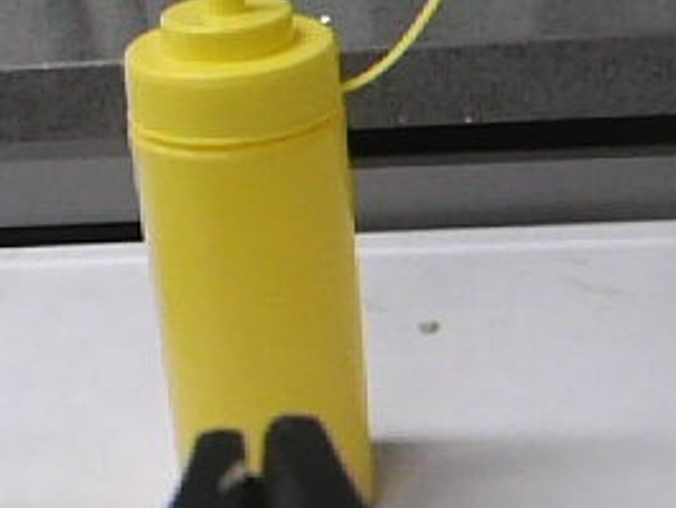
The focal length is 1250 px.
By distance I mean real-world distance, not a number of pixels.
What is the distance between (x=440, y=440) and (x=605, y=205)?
19.3cm

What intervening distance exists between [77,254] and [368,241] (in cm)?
14.2

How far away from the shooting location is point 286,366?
373mm

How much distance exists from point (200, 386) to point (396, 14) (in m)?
0.294

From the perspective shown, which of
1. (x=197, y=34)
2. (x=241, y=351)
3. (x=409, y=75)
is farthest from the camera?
(x=409, y=75)

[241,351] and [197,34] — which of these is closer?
[197,34]

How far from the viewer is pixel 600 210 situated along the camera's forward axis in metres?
0.606

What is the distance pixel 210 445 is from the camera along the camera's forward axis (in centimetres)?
10.6

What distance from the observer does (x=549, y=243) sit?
588mm

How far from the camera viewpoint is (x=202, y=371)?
1.230ft

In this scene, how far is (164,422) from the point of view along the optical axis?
1.573 feet

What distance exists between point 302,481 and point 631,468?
0.356 metres

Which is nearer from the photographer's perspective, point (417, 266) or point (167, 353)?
point (167, 353)

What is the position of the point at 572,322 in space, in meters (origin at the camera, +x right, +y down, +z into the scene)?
(0.096, 0.028, 0.524)

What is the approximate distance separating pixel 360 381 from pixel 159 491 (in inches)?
3.59

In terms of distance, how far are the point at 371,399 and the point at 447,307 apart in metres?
0.073

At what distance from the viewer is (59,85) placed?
22.93 inches

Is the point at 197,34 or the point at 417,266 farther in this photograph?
the point at 417,266

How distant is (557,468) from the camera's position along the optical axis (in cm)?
44.1

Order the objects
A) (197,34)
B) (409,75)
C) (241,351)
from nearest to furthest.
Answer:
1. (197,34)
2. (241,351)
3. (409,75)

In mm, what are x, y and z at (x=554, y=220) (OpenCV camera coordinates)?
(103, -16, 610)

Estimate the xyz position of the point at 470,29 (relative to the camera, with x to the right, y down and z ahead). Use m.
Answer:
(0.061, -0.104, 0.579)

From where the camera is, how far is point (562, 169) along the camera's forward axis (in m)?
0.598
